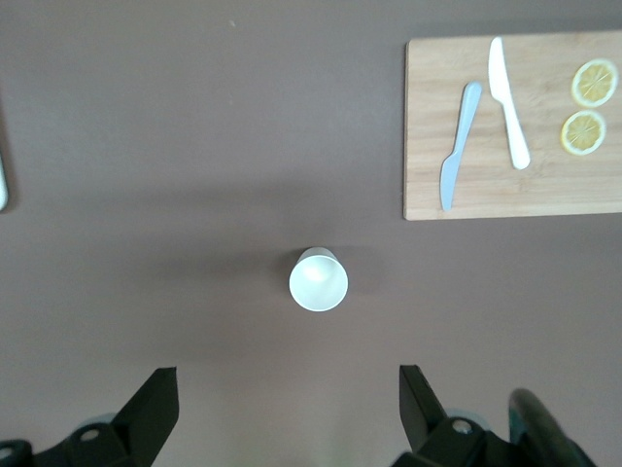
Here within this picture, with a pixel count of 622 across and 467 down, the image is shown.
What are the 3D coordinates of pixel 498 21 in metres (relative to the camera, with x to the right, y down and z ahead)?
(0.246, -0.284, 0.496)

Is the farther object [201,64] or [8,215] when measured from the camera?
[8,215]

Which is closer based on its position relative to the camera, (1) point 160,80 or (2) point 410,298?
(1) point 160,80

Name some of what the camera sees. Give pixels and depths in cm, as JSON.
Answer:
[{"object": "wooden cutting board", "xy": [544, 186], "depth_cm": 53.4}]

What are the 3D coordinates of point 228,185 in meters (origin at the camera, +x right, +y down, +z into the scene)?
(-0.121, -0.071, 0.541)

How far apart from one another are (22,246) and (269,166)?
39.1 centimetres

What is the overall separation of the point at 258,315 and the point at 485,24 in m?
0.522

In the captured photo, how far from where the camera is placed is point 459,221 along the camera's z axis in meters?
0.555

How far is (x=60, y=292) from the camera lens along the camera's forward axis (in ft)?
1.887

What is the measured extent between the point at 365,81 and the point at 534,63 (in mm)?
226

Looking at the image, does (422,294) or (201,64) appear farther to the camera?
(422,294)

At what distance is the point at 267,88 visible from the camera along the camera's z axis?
0.512m

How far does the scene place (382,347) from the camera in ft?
1.969

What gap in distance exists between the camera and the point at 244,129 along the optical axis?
524 mm

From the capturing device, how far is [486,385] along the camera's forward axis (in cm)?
61.7

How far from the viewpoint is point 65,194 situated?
0.541 metres

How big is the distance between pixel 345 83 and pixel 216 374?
0.487 metres

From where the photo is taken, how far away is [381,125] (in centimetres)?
52.4
